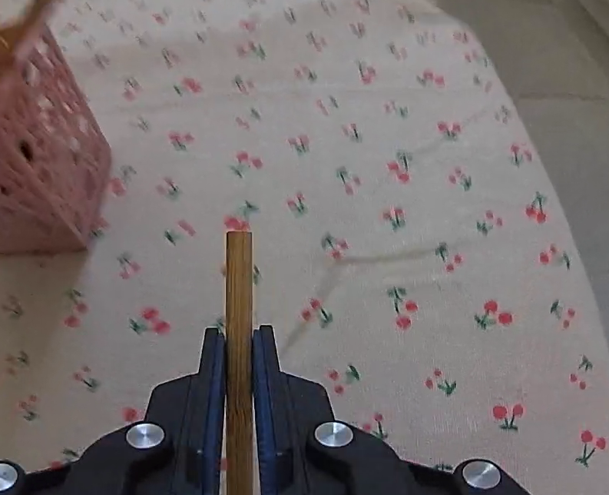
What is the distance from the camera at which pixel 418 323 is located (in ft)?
0.655

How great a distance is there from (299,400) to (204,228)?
0.509 feet

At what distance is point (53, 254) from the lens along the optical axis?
0.228 m

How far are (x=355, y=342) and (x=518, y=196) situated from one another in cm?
11.8

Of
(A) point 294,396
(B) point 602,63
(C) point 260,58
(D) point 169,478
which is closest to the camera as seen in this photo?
(D) point 169,478

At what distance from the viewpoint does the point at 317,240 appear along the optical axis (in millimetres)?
224

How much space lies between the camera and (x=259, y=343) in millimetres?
109

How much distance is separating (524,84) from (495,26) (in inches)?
6.64

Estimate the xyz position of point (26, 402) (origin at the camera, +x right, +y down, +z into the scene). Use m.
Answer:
(-0.127, 0.074, 0.184)

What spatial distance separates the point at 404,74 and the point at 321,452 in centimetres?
26.5

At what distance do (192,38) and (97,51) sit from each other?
80 millimetres

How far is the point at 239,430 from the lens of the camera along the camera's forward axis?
0.115 m

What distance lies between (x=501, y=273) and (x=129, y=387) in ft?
0.575

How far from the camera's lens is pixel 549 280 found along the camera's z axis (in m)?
0.205

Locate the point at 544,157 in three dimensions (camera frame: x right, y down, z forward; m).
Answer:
(0.333, -0.117, 0.582)

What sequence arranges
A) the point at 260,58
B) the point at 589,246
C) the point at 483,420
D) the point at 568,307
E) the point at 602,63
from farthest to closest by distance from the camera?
the point at 602,63
the point at 589,246
the point at 260,58
the point at 568,307
the point at 483,420

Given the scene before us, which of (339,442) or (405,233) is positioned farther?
(405,233)

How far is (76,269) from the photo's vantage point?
22.2 centimetres

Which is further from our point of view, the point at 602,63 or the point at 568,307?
the point at 602,63

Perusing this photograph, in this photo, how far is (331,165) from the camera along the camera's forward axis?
0.814 feet

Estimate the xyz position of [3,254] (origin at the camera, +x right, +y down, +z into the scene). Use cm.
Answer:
(-16.9, 0.6, 22.8)

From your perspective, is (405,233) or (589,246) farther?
(589,246)

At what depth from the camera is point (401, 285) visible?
0.210 m
